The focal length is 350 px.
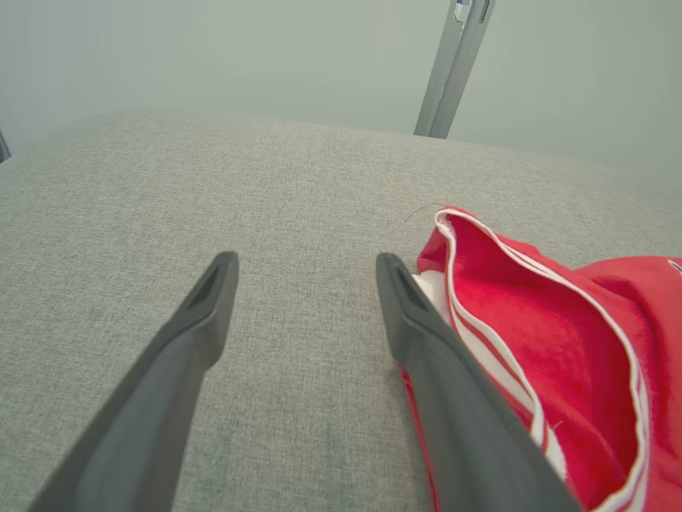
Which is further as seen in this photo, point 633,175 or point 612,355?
point 633,175

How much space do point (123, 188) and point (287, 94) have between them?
49.9cm

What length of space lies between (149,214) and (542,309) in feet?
0.818

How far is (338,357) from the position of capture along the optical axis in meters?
0.181

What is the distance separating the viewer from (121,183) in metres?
0.262

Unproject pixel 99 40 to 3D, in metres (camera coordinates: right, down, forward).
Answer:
(-0.459, -0.415, 0.586)

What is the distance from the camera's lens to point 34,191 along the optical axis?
244 mm

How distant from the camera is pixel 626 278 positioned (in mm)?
194

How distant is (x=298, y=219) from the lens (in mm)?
255

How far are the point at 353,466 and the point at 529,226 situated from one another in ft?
0.750

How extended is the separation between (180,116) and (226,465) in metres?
0.383

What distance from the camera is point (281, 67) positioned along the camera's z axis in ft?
2.095

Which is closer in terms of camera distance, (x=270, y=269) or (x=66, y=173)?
(x=270, y=269)

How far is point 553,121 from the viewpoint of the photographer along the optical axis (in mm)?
727

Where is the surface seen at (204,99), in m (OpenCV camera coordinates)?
(-0.277, -0.321, 0.670)

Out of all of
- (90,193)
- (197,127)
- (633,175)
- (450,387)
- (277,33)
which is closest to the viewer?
(450,387)

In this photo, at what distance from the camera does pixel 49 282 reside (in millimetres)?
182

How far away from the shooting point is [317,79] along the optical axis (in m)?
0.656

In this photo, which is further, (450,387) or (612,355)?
(612,355)

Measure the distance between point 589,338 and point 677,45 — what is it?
78.0 cm

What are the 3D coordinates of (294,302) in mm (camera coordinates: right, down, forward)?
(-27, 27, 200)

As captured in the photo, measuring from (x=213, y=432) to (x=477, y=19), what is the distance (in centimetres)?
72.6

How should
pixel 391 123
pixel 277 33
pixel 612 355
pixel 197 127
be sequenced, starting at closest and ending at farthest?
1. pixel 612 355
2. pixel 197 127
3. pixel 277 33
4. pixel 391 123
